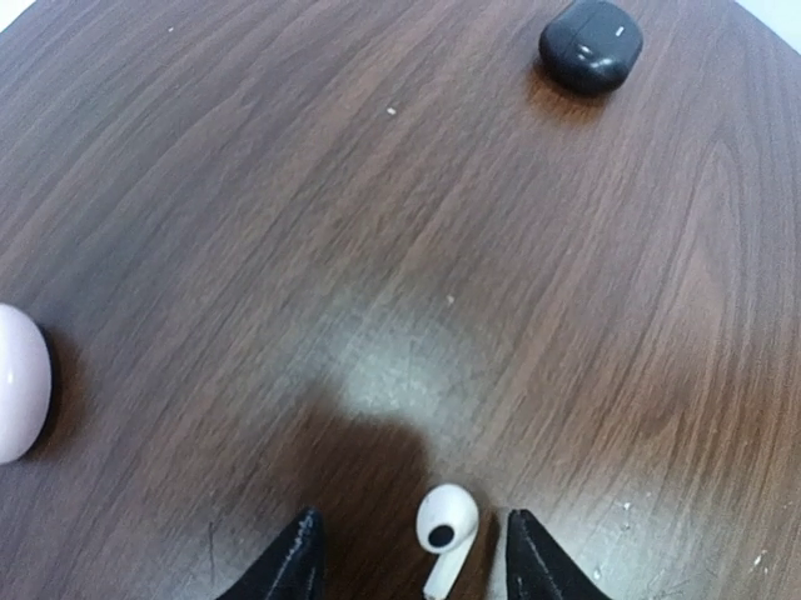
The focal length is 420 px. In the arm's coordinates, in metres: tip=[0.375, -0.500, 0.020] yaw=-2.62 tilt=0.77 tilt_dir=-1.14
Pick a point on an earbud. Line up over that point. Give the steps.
Earbud: pixel (448, 511)
Going straight down, the gripper lands at: (416, 530)
Error right in the image ~ 0.007 m
Error up in the image ~ 0.005 m
Image right, in the arm's axes = (cos(yaw), sin(yaw)) = (cos(-2.62), sin(-2.62)) = (-0.867, -0.498)
Image up, in the arm's axes = (-sin(yaw), cos(yaw)) = (0.498, -0.867)
Move = error right * image right + error up * image up = 0.007 * (-0.867, -0.498) + 0.005 * (0.498, -0.867) = (-0.004, -0.008) m
Goal = tip + move = (0.375, -0.500) + (-0.004, -0.008) = (0.371, -0.508) m
Length of the move = sqrt((-0.004)**2 + (-0.008)**2) = 0.009 m
Lined up already (within 0.02 m)? 0.009 < 0.02, so yes
